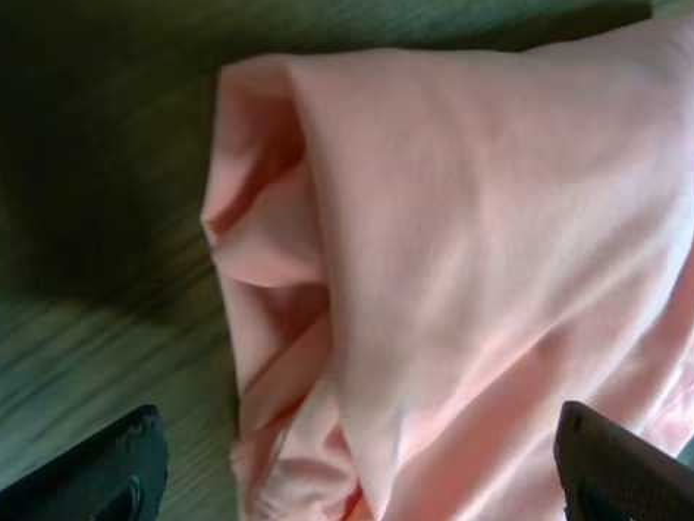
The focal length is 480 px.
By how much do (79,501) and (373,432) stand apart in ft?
0.171

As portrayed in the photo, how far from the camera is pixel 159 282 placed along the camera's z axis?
111 mm

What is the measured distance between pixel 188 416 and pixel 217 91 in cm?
8.0

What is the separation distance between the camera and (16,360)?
0.331ft

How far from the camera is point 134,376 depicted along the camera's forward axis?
11.3cm

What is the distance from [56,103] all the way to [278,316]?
63mm

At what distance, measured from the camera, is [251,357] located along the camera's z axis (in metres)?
0.119

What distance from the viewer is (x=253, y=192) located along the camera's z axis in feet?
0.351

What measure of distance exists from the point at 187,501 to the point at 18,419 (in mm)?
48

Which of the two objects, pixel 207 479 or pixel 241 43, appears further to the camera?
pixel 207 479

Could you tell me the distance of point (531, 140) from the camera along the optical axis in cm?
10.5

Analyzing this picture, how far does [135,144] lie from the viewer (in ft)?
0.332

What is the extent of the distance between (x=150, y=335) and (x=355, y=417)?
0.172 ft

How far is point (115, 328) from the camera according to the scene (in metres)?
0.109

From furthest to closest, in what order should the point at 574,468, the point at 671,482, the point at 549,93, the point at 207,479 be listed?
the point at 207,479, the point at 549,93, the point at 574,468, the point at 671,482

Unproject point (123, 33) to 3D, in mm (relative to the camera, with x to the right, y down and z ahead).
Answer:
(-44, -45, 95)

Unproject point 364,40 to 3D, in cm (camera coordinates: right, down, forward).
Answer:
(0.5, -5.5, 12.0)

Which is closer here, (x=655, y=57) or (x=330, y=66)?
(x=330, y=66)

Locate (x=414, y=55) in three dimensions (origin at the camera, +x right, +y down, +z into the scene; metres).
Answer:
(0.014, -0.044, 0.101)

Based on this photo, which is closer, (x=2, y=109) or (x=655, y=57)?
(x=2, y=109)

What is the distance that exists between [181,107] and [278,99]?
22mm

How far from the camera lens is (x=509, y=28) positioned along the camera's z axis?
14.1cm

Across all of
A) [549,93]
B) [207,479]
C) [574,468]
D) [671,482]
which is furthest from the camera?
[207,479]
